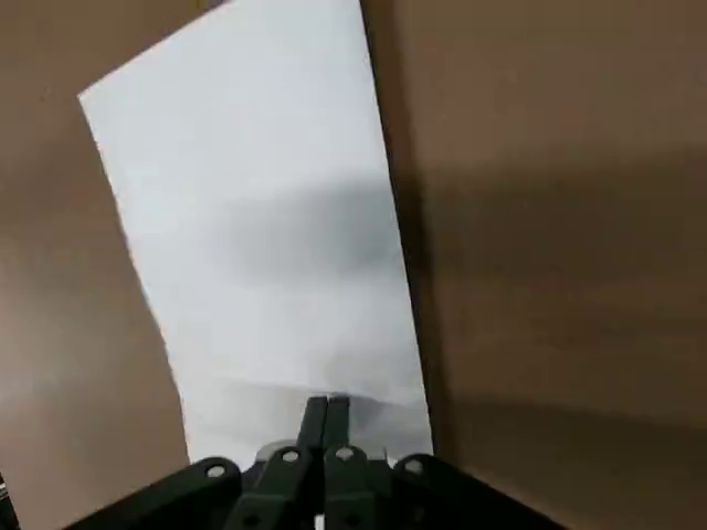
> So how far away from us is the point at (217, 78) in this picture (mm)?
168 mm.
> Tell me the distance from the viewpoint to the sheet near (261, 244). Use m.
0.175 m.
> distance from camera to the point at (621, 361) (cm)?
10.5 cm.
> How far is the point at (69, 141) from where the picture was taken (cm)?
28.2 cm.
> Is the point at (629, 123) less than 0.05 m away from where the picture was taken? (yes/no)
No.
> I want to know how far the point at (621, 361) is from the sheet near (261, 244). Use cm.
12.9 cm.
